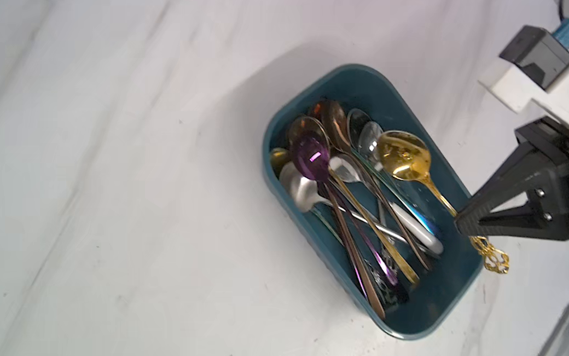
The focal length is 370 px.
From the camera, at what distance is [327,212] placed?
392 mm

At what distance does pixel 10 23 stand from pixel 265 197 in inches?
10.80

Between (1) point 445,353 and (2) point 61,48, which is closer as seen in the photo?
(2) point 61,48

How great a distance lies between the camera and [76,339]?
0.32 m

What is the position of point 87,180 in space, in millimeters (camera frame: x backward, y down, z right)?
(-341, 2, -175)

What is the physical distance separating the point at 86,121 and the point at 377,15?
35.1 centimetres

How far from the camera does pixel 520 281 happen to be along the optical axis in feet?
1.50

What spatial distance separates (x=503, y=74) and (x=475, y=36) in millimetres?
331

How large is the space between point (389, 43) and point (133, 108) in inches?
12.19

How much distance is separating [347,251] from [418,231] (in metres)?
0.09

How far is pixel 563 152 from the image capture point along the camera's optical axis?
0.24 meters

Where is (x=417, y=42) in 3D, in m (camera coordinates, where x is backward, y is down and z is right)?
(-0.473, -0.164, 0.175)

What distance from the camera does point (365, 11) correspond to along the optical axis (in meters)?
0.46

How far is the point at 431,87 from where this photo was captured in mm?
467

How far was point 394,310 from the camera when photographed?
1.298ft

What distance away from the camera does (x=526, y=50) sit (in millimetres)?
227

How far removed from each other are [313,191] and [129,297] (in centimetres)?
19.1

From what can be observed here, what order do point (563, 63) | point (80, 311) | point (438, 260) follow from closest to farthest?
point (563, 63) → point (80, 311) → point (438, 260)

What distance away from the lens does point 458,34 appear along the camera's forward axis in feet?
1.63

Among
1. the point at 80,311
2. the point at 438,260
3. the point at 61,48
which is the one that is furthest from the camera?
the point at 438,260

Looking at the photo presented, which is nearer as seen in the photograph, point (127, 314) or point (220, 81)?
point (127, 314)

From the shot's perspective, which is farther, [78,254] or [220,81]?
[220,81]

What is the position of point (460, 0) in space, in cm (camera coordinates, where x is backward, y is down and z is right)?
(-50.6, -23.2, 24.8)
